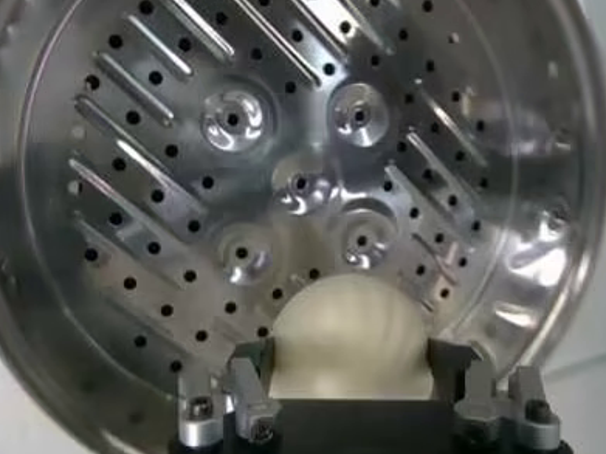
The estimated depth of the perforated tray near (138,146) from the camera is 264 mm.
A string stretched from point (295,90) to the perforated tray near (138,146) would measure 88 mm.
The distance from point (194,8) to point (0,160) is 117 mm.
The photo places point (295,90) at a depth of 279 mm.
Measured from the camera, the closer of point (194,8) and point (14,61) is point (14,61).
